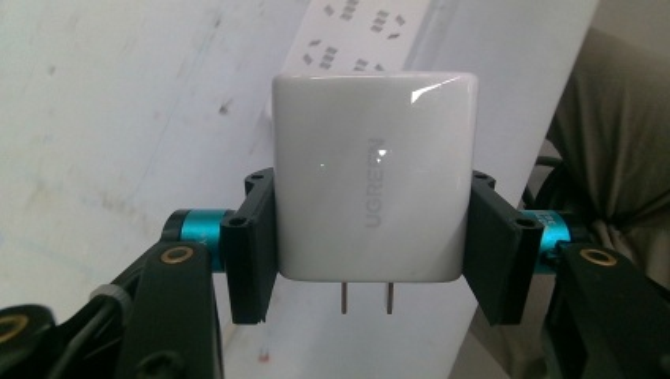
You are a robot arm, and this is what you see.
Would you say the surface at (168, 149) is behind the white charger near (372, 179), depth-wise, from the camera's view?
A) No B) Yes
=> B
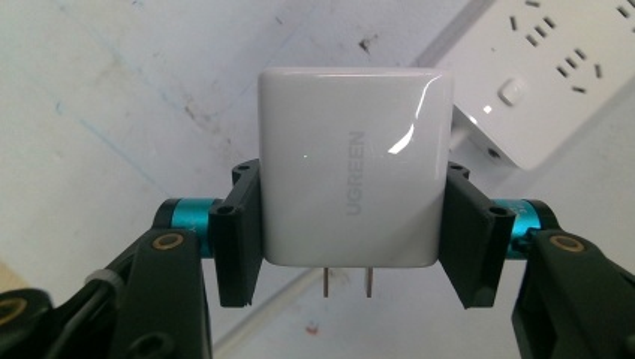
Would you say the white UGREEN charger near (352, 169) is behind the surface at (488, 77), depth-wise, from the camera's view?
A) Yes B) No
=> B
